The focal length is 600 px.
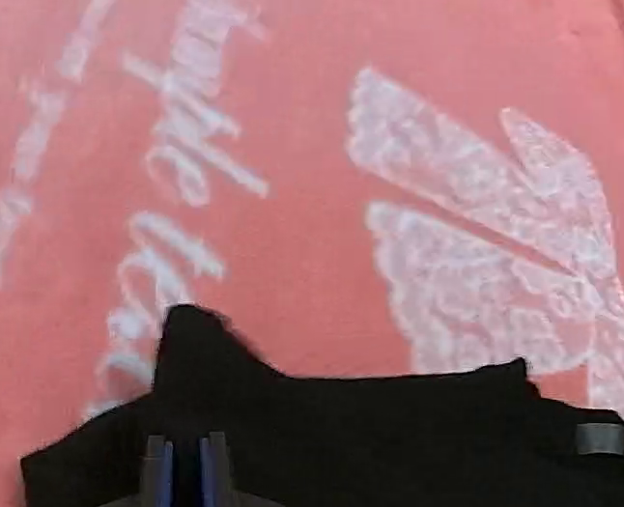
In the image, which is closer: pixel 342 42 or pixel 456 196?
pixel 456 196

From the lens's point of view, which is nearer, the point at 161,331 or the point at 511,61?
the point at 161,331

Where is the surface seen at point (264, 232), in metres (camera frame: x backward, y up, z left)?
(-0.220, 0.008, 0.017)

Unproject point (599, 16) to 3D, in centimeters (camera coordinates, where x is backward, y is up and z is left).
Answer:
(-70.0, 31.7, -40.0)

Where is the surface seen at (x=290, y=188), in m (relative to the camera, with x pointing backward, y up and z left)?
(-0.241, 0.026, 0.008)

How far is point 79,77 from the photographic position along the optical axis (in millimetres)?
240

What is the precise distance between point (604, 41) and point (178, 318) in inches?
28.53

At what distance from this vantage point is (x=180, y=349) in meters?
0.17

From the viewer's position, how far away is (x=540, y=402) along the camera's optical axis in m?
0.23

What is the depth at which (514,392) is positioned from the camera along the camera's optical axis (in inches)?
8.70

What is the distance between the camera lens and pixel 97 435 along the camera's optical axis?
0.15m

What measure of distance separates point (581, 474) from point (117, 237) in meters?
0.20

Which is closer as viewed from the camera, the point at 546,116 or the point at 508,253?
the point at 508,253

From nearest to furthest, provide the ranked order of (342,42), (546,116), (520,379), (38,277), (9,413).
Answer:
(9,413) → (38,277) → (520,379) → (342,42) → (546,116)

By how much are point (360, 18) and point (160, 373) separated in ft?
0.97

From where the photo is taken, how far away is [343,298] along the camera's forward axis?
0.710 ft

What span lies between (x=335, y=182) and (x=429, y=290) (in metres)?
0.06

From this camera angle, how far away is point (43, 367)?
16.0 centimetres

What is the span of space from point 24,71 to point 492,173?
9.57 inches

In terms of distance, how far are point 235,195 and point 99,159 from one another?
0.175 feet

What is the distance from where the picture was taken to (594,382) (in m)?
0.26

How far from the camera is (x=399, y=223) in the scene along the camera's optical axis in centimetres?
25.7

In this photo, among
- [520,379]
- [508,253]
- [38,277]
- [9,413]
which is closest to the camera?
[9,413]
